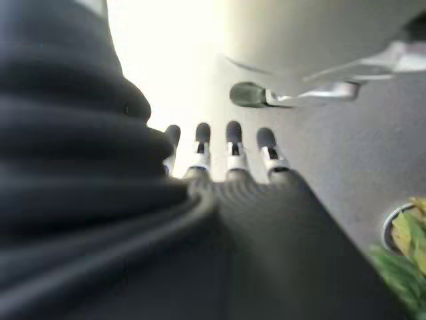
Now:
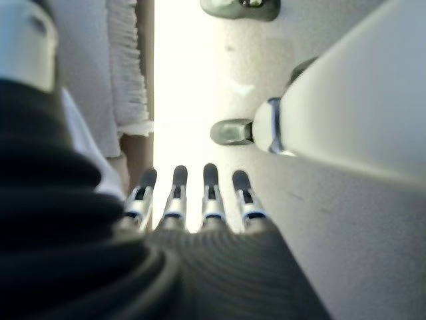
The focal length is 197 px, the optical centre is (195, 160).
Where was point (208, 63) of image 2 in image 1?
[145, 69]
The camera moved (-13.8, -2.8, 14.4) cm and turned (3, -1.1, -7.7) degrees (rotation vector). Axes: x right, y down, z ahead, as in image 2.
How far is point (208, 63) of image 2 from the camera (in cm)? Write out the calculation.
Match in image 1: (145, 69)
Lens distortion: small
With the camera's turn undone = (145, 69) rotated by (-3, 1.1, 7.7) degrees = (162, 76)
Disparity in x = 162 - 208 = -46 px
Pixels from centre = 162 - 195 = -33 px
Depth = (focal length × move right - pixels from centre × move ahead) / disparity = (197 × (-13.8) - (-33) × 14.4) / (-46) = (-2718.6 - (-475.2)) / (-46) = -2243.4 / (-46) = 48.8 cm
